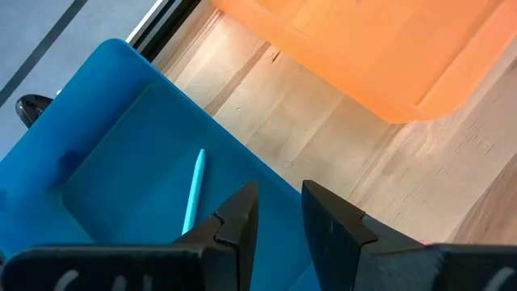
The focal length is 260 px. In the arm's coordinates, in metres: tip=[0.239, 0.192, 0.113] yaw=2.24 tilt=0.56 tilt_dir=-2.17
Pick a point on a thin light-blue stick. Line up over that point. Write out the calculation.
Thin light-blue stick: at (192, 191)
Spot straight below the gripper: (299, 194)
Offset right in the image ≈ -0.098 m
Offset up in the image ≈ 0.004 m
Image right, in the arm's axes = (cos(yaw), sin(yaw)) = (cos(2.24), sin(2.24)) = (-0.620, 0.784)
Image up, in the arm's axes = (-sin(yaw), cos(yaw)) = (-0.784, -0.620)
Move = offset right · image right + offset up · image up = -0.098 · (-0.620, 0.784) + 0.004 · (-0.784, -0.620) = (0.058, -0.079) m
Goal = tip + move = (0.239, 0.192) + (0.058, -0.079) = (0.297, 0.113) m
Length of the move = √(0.058² + (-0.079)²) = 0.098 m
Lined up to begin with (within 0.02 m)? 0.098 ≥ 0.02, so no
